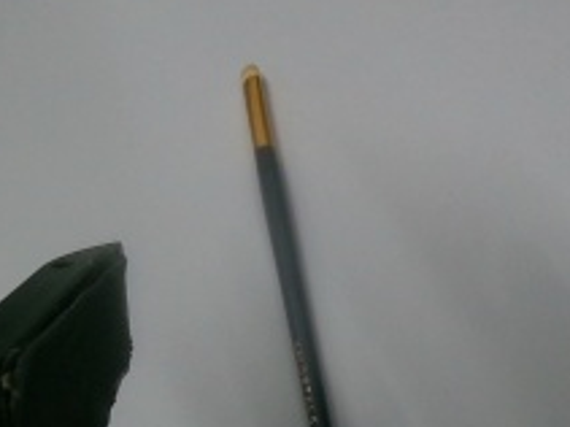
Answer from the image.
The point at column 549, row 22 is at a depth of 22.7 cm.
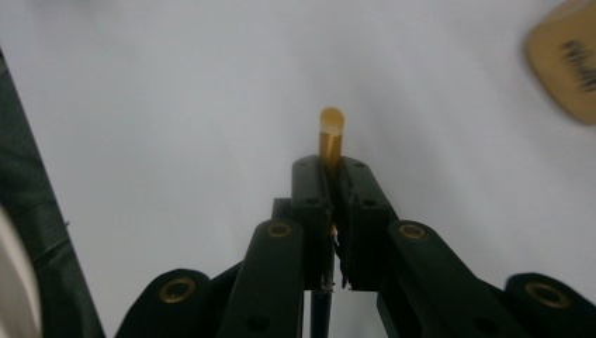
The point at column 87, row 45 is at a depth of 21.2 cm.
